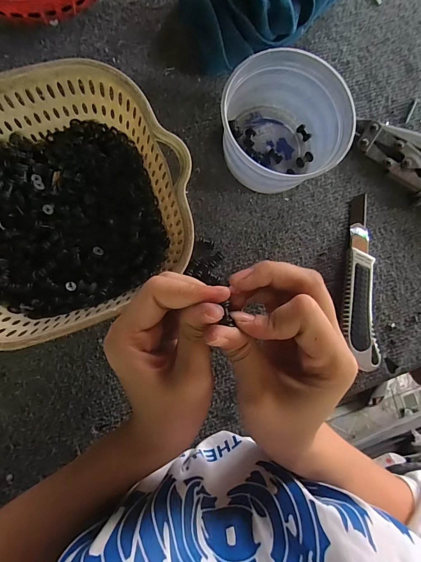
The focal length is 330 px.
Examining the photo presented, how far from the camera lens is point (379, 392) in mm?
1349

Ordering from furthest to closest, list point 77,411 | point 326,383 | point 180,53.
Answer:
point 180,53 → point 77,411 → point 326,383

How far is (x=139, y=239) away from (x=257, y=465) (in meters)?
0.204

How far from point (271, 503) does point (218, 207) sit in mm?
255

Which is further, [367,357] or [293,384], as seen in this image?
[367,357]

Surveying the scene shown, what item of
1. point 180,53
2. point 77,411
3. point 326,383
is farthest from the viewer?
point 180,53

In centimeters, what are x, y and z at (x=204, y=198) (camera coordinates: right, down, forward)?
(-0.6, -8.5, 33.6)

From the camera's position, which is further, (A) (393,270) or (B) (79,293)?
(A) (393,270)

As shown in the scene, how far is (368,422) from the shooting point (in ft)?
4.407

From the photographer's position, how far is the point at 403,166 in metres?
0.354

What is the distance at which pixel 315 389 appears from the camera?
0.583 feet

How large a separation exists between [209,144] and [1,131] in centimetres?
18.6

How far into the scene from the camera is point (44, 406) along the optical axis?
30.1 centimetres

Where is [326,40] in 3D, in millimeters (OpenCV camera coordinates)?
(131, -270, 367)

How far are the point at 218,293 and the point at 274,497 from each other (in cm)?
14.9

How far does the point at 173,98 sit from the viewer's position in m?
0.339

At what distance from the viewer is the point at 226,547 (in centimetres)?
19.9

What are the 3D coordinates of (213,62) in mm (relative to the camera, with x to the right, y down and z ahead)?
(3, -219, 329)

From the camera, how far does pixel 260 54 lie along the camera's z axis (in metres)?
0.280

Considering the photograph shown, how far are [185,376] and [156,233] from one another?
14.9cm

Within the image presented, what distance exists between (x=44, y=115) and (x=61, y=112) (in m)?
0.014

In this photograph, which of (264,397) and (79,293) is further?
(79,293)

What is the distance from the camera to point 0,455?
0.964 ft
